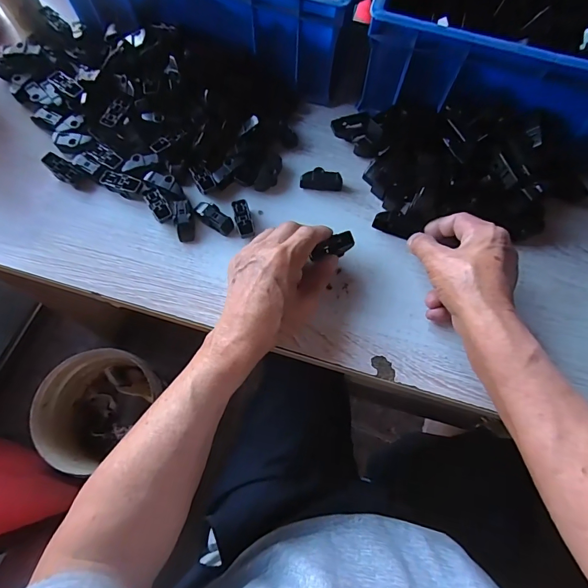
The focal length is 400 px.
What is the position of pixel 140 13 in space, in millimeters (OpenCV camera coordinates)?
(-171, -314, 444)

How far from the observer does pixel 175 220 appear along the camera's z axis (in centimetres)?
41.6

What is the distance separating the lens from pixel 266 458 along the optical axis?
20.64 inches

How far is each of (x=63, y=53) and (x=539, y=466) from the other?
2.112 feet

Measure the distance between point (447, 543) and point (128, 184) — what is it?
0.473 meters

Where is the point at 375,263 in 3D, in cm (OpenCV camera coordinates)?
(8.7, -3.2, 42.2)

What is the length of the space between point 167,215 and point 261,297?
0.152m

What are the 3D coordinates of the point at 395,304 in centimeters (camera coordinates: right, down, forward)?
(10.4, 1.1, 40.6)

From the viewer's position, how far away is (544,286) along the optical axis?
0.415 meters

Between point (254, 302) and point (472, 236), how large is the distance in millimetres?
203

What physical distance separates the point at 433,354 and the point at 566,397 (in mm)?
125

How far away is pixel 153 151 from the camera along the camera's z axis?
1.408 ft

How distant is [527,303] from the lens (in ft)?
1.347

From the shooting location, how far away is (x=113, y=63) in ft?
1.436

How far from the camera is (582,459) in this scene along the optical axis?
0.853 feet

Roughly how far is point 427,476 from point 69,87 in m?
0.899

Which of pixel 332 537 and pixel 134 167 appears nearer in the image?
pixel 332 537

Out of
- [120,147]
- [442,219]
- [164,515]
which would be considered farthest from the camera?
[120,147]

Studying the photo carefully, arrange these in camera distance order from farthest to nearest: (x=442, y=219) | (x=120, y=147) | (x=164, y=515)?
(x=120, y=147) > (x=442, y=219) > (x=164, y=515)

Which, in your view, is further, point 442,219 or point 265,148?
point 265,148

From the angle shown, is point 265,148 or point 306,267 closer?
point 306,267

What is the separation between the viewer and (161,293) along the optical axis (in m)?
0.407

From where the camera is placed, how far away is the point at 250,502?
1.550ft
